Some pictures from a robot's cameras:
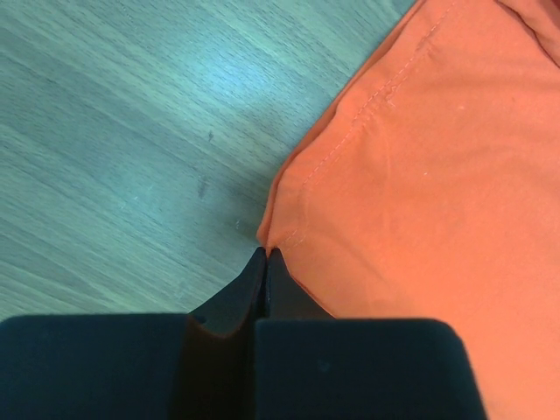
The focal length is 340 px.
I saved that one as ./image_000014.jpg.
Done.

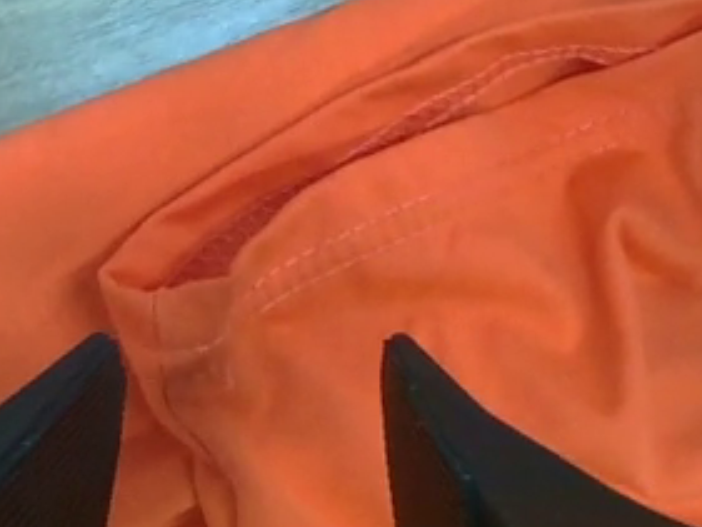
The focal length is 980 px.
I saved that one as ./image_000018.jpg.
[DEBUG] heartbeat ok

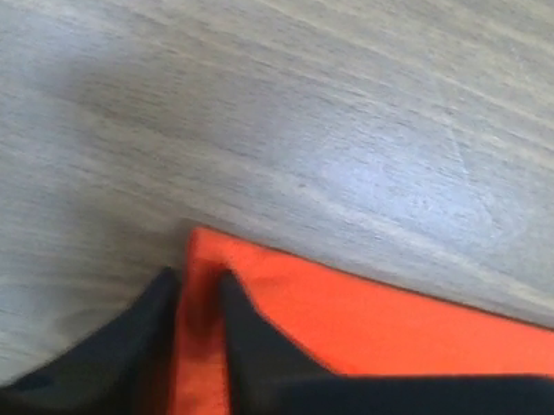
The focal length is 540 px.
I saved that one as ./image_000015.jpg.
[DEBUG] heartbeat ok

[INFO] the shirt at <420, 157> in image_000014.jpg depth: 7.2 inches
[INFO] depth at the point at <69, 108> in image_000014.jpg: 6.4 inches
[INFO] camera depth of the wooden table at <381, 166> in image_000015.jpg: 6.4 inches
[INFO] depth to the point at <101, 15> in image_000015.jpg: 5.3 inches
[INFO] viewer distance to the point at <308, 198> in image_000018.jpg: 7.3 inches
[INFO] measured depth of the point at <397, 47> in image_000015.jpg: 6.2 inches
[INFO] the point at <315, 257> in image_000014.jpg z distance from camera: 7.5 inches
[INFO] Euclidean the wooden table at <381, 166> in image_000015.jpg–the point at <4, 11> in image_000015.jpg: 4.4 inches
